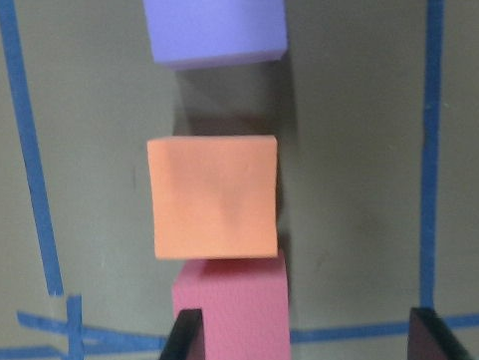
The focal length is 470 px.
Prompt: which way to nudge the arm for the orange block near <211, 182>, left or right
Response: Left.

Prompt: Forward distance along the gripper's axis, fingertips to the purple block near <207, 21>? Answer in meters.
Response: 0.062 meters.

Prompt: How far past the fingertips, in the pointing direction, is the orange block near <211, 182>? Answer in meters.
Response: 0.063 meters.

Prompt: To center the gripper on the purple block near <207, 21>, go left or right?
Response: Left.

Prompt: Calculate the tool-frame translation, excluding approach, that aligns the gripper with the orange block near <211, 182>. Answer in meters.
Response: 0.042 meters left; 0.041 meters up.

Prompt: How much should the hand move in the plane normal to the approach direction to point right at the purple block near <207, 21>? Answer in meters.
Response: 0.041 meters left; 0.110 meters up.

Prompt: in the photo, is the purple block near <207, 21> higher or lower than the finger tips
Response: Higher.

